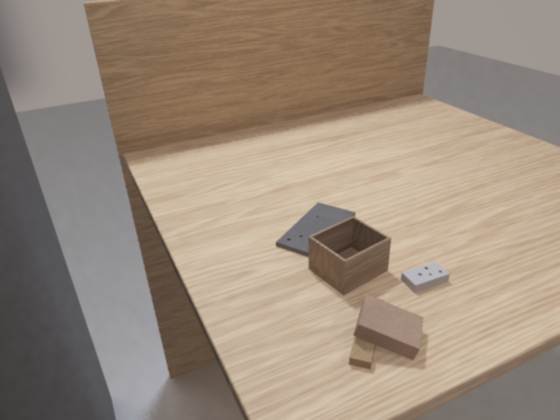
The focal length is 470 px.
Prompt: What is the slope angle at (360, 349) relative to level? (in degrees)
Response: 0 degrees

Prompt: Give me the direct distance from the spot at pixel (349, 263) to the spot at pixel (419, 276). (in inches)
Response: 5.1 inches

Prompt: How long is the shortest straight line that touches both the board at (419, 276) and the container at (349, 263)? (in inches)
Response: 1.2 inches

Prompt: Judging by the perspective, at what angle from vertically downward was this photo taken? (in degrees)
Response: 59 degrees

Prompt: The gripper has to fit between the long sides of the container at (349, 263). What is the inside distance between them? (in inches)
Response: 3.3 inches

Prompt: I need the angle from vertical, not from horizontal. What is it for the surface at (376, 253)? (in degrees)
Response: 0 degrees

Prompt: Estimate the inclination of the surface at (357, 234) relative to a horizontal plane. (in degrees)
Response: 90 degrees

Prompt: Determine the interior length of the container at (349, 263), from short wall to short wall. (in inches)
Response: 3.8 inches

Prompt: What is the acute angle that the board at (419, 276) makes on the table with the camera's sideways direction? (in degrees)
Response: 23 degrees

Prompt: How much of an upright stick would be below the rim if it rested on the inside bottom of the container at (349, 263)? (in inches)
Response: 2.6 inches

